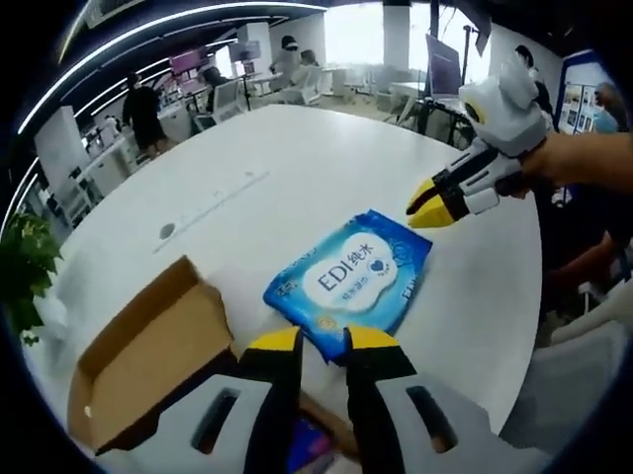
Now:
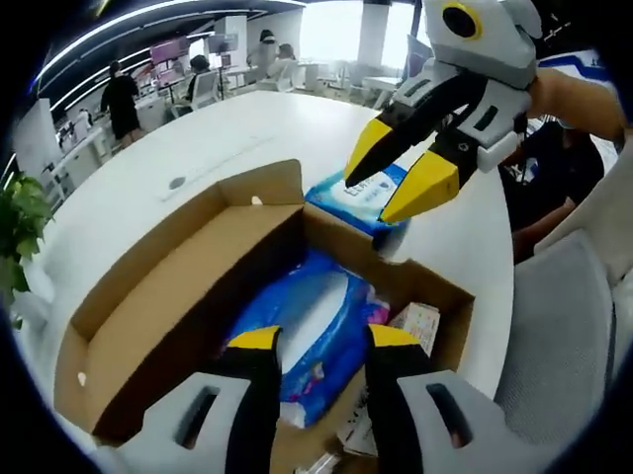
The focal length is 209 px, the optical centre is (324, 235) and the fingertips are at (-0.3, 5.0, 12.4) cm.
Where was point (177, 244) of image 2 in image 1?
[162, 309]
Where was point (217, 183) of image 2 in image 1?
[183, 258]
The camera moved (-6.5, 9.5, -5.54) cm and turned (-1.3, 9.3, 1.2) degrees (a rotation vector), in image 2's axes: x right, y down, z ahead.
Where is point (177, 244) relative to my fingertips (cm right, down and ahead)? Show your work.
Same point in image 1: (162, 309)
Lens distortion: too large to triangulate
Depth ≈ 21.4 cm
Right of the camera ≈ -18.3 cm
Down from the camera ≈ 1.1 cm
From the fingertips = (right, down, depth) - fingertips = (-18.3, 1.1, 21.4) - (-0.3, 5.0, 12.4) = (-18.0, -3.9, 9.0) cm
If I closed now, would that point be between the fingertips? no
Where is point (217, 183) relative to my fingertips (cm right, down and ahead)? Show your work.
Same point in image 1: (183, 258)
Lens distortion: too large to triangulate
Depth ≈ 24.7 cm
Right of the camera ≈ -14.3 cm
Down from the camera ≈ -7.0 cm
From the fingertips = (right, down, depth) - fingertips = (-14.3, -7.0, 24.7) - (-0.3, 5.0, 12.4) = (-14.0, -12.0, 12.3) cm
If I closed now, would that point be between the fingertips? no
